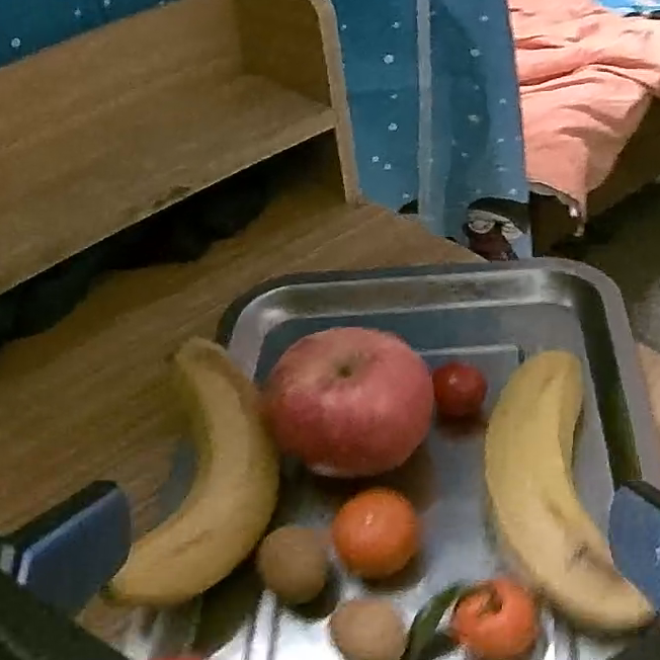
If this photo were flipped upside down, would the red apple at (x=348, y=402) appear below the yellow banana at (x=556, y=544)? -> Yes
Should a gripper that must stay clear of the yellow banana avoid moving right from the small brown fruit at (x=292, y=562), as seen by the camera? -> Yes
Suppose the small brown fruit at (x=292, y=562) is moved to where the yellow banana now sits. Which way does it go in the image, right or left? -> Right
If the ratio of the length of the small brown fruit at (x=292, y=562) to the length of the red apple were reported as less than 1, would that be an error? -> No
